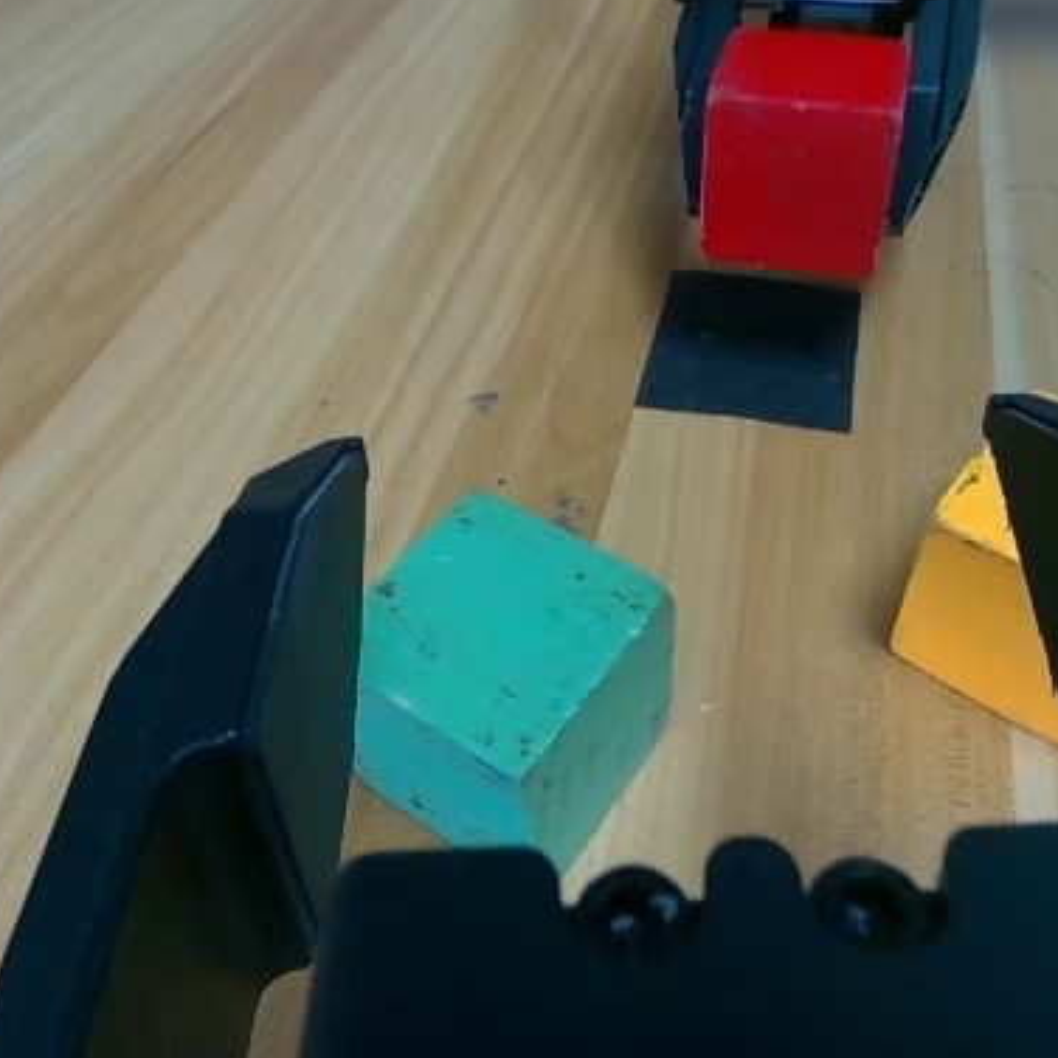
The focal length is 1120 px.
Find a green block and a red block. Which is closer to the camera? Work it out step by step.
Green block: pixel (516, 642), depth ≈ 16.6 cm
Red block: pixel (803, 102), depth ≈ 22.5 cm
Depths: 16.6 < 22.5
Closer: green block
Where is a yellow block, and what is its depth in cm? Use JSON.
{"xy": [966, 628], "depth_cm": 18.8}
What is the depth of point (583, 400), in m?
0.26
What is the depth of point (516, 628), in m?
0.17
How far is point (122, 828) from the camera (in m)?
0.07
